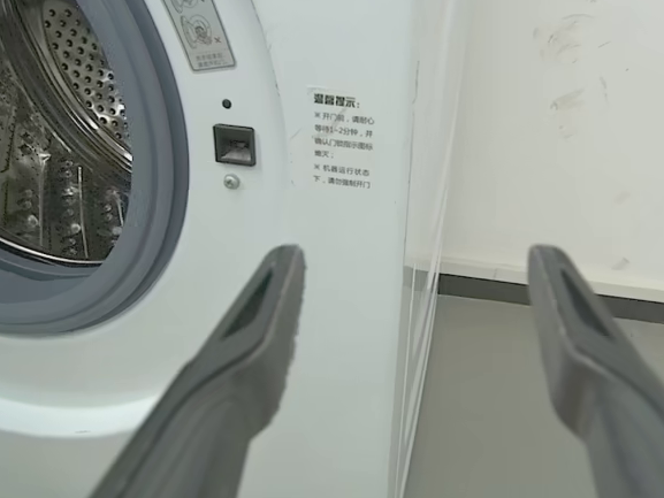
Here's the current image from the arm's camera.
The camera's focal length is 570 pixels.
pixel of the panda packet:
Not in the image
depth to point column 284, row 208:
313 mm
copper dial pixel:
Not in view
can see the machine:
Yes
